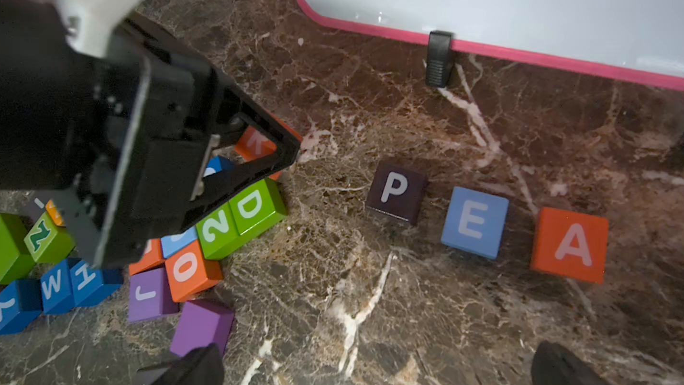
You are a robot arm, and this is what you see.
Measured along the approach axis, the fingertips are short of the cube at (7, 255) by 155 mm.
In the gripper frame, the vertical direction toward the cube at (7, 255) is down.
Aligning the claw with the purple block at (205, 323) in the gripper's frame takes 106 mm to the left and 79 mm down.
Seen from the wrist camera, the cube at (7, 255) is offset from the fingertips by 314 mm to the left.
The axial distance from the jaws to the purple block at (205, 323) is 82 mm.
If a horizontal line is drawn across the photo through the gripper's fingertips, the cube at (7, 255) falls above it.
